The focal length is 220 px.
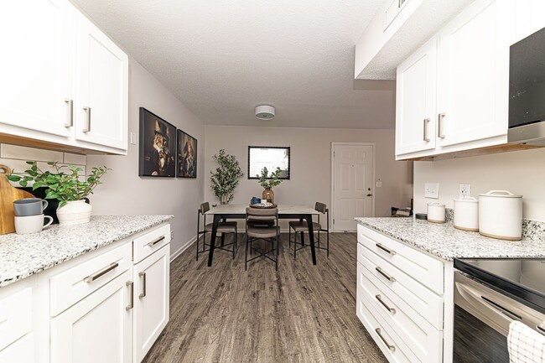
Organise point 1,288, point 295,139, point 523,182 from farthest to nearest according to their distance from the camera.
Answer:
1. point 295,139
2. point 523,182
3. point 1,288

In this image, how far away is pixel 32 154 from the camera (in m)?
1.30

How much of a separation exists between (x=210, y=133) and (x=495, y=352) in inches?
197

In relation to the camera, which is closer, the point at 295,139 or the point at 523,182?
the point at 523,182

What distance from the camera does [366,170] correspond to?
516 centimetres

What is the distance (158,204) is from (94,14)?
192 cm

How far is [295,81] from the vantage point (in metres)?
2.73

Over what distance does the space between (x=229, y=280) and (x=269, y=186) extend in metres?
1.56

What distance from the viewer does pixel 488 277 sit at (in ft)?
2.43

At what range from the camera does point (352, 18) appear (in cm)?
166

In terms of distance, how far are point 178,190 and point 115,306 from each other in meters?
2.48

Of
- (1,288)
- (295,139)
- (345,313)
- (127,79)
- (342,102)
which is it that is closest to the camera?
(1,288)

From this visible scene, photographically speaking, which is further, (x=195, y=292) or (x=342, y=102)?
(x=342, y=102)

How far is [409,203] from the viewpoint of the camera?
17.0 ft

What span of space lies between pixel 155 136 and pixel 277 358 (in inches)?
101

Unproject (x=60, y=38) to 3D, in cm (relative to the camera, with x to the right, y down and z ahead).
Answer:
(-106, -72, 108)

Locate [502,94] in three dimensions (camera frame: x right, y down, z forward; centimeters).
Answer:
(107, -40, 101)

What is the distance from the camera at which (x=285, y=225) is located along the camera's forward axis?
4988 millimetres

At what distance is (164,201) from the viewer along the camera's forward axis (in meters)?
2.93

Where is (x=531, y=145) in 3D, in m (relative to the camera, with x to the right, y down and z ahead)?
(1.26, -0.18, 1.06)

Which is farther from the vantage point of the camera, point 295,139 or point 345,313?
point 295,139

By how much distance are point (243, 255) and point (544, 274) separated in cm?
312

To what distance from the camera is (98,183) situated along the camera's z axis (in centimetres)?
146
